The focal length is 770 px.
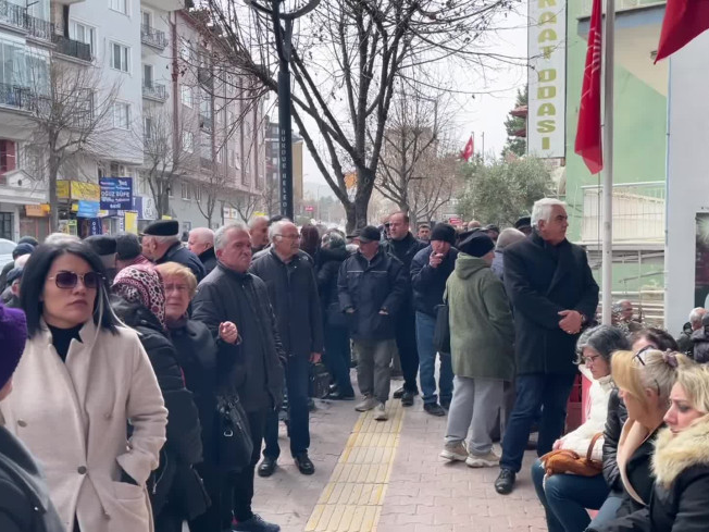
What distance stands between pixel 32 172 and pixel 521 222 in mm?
29021

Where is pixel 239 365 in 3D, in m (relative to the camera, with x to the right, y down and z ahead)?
(-0.72, 0.62, 4.86)

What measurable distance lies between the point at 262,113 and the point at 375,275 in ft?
17.7

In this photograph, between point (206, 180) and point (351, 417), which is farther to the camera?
point (206, 180)

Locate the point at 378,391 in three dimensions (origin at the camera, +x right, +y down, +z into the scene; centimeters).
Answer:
(26, 132, 814)

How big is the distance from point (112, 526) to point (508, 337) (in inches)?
161

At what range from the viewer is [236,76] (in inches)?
440

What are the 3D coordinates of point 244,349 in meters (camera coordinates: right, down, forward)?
(-0.71, 0.54, 4.96)

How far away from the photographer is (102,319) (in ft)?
9.55

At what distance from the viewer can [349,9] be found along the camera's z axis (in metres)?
10.0

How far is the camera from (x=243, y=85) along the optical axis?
447 inches

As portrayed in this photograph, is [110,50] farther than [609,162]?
Yes

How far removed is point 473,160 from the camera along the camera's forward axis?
39759 millimetres

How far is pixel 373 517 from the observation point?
526 centimetres

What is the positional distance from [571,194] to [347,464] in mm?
16758

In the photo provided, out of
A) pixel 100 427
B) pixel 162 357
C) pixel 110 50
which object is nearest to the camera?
pixel 100 427

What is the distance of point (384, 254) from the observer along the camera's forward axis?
832cm

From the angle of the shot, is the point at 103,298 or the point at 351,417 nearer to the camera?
the point at 103,298

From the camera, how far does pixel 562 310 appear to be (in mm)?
5556

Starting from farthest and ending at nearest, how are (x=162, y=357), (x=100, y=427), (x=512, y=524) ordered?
(x=512, y=524) > (x=162, y=357) > (x=100, y=427)

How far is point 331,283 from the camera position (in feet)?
28.6

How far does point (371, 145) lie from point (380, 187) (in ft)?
50.3

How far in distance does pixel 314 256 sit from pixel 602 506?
17.9 ft
